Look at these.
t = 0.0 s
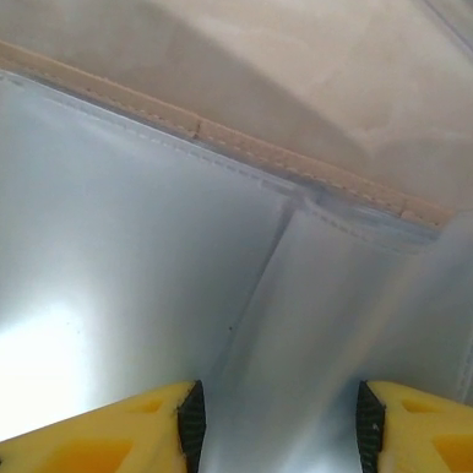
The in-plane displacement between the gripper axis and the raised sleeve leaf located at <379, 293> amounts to 1.8 cm right and 2.0 cm up.
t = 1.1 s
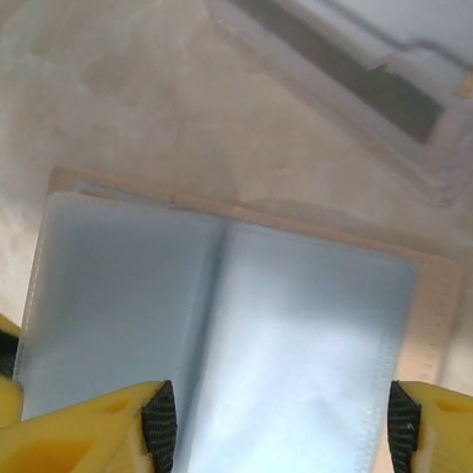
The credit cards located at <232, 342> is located 6.6 cm from the end effector's fingertips.
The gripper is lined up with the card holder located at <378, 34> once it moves 2.4 cm right and 6.2 cm up.
